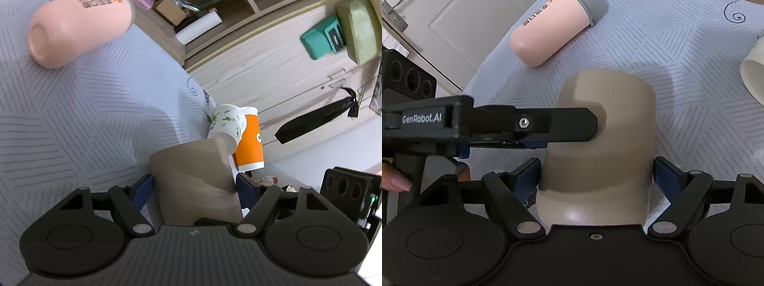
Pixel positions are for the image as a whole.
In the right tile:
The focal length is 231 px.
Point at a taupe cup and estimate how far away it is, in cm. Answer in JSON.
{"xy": [602, 143], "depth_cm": 11.9}
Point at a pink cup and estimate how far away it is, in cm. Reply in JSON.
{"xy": [552, 28], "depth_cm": 27.5}
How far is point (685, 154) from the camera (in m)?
0.177
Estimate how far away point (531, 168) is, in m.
0.119
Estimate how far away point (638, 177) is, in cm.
12.0
